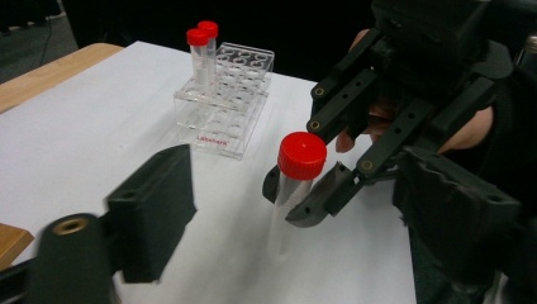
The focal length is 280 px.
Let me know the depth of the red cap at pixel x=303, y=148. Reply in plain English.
Roughly 12.3 cm.
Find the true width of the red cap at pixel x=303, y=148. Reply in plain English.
2.1 cm or so.
